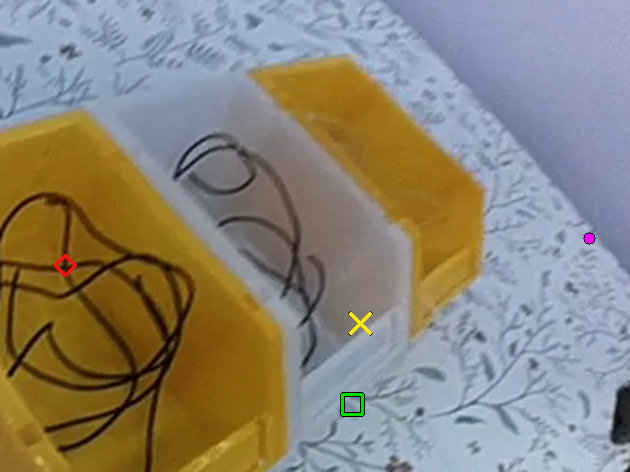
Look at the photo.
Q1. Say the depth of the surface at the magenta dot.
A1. Approximately 740 mm.

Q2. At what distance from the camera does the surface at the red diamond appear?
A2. Approximately 314 mm.

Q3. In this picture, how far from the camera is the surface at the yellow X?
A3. Approximately 397 mm.

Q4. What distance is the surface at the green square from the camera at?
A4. Approximately 394 mm.

